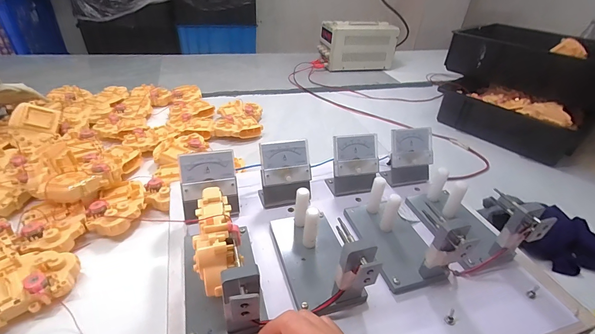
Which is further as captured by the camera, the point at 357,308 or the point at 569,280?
the point at 569,280

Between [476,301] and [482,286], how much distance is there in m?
0.027

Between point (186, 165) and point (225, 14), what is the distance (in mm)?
1868

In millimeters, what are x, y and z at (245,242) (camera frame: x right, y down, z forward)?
(-59, 85, 339)

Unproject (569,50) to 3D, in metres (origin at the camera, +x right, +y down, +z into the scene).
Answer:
(0.837, -0.358, 0.925)

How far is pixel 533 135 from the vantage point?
69.6cm

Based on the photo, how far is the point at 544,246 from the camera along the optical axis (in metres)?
0.457

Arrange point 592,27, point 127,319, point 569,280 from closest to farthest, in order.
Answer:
point 127,319
point 569,280
point 592,27

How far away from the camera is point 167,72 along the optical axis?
37.32 inches

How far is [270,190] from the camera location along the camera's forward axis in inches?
15.15

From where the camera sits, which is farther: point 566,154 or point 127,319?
point 566,154

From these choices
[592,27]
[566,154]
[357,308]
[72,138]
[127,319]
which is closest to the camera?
[357,308]

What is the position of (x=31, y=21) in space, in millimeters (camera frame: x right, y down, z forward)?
(-1432, -786, 1620)

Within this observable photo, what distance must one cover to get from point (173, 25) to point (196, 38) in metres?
0.151

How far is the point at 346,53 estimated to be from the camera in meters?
1.097

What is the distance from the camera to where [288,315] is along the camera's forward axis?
23.1cm

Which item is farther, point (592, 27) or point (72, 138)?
point (592, 27)

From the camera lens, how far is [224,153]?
36.0cm

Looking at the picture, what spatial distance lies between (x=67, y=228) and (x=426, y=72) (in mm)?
1258

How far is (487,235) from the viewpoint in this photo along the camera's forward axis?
375 millimetres

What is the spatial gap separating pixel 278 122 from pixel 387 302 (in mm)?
527

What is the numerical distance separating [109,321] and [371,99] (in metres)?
0.824

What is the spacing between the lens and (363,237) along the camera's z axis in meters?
0.357
